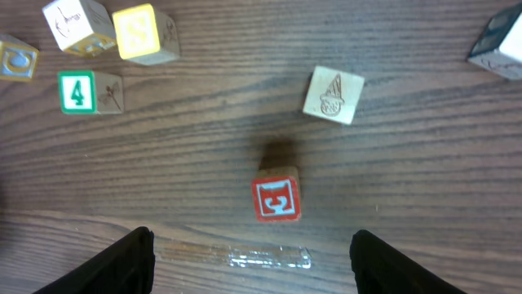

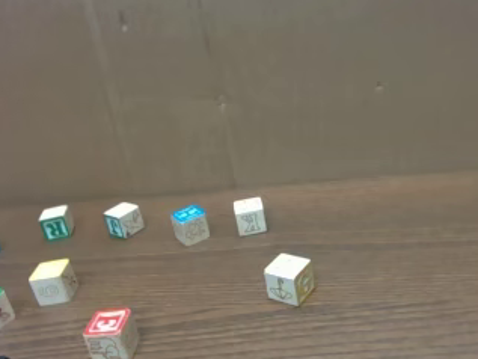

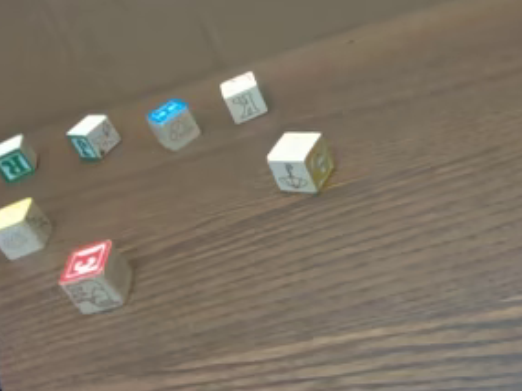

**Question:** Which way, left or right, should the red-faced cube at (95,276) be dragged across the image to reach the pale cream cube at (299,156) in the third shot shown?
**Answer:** Right

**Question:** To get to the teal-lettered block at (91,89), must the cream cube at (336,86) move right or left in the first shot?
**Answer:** Left

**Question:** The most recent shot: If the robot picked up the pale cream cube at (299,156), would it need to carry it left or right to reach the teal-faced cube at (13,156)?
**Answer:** Left

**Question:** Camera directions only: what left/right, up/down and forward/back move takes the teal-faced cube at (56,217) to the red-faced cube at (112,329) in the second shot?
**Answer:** Right by 13.7 centimetres, then down by 7.9 centimetres, then back by 21.0 centimetres

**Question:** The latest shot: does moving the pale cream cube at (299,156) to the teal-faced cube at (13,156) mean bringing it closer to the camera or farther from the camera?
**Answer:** Farther

